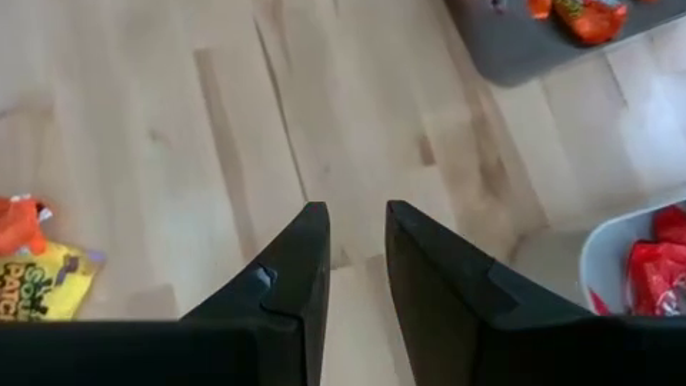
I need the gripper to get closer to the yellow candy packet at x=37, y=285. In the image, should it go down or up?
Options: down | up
down
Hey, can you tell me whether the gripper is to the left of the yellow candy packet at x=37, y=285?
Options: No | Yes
No
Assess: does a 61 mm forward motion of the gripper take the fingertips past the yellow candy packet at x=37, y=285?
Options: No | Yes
No
